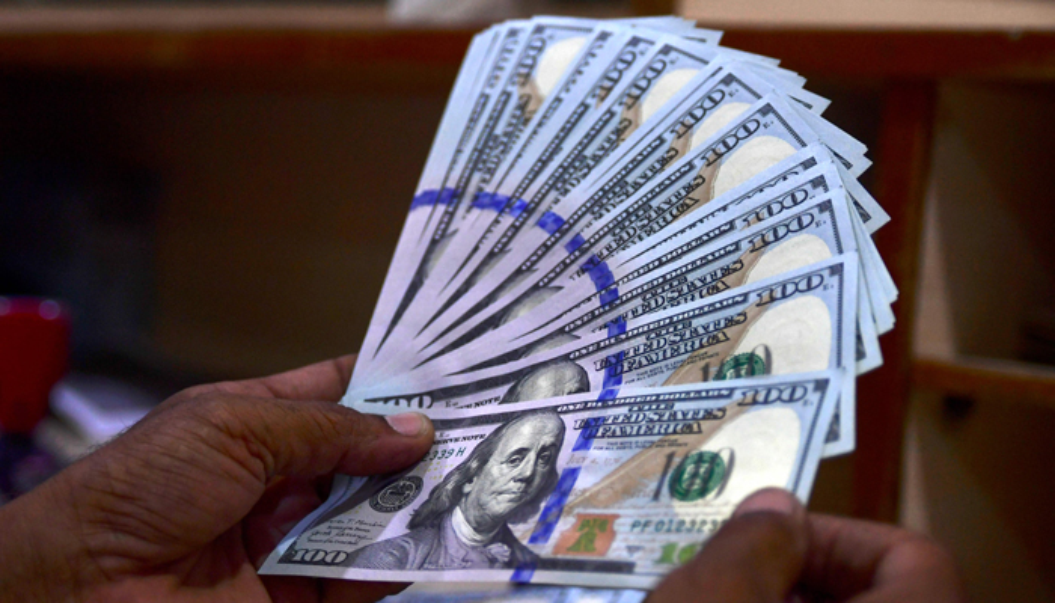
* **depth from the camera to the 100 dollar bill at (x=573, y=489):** 11 in
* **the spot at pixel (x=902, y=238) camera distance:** 15 in
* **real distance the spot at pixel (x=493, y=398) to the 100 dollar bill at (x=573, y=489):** 2 in
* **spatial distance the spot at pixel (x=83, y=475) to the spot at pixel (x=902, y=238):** 12 in
